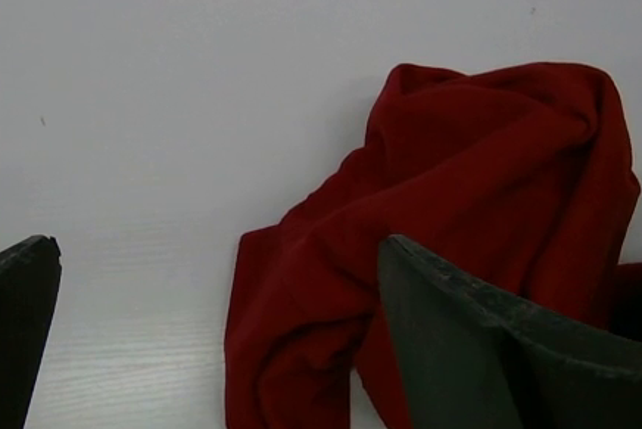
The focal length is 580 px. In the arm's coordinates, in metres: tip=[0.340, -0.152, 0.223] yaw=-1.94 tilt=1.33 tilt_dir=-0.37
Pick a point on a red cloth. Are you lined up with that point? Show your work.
Red cloth: at (499, 167)
Where the gripper would land if lowered straight down: (237, 354)
Gap right in the image ≈ 0.125 m
Gap up in the image ≈ 0.070 m
Image right, in the arm's axes = (cos(yaw), sin(yaw)) = (cos(-1.94), sin(-1.94)) = (-0.361, -0.933)
Image up, in the arm's axes = (-sin(yaw), cos(yaw)) = (0.933, -0.361)
Move = gap right × image right + gap up × image up = 0.125 × (-0.361, -0.933) + 0.070 × (0.933, -0.361) = (0.020, -0.142) m
New position = tip + move = (0.340, -0.152) + (0.020, -0.142) = (0.360, -0.294) m
Length of the move = √(0.020² + (-0.142)²) = 0.143 m
Lined up (within 0.02 m)? 0.143 ≥ 0.02, so no
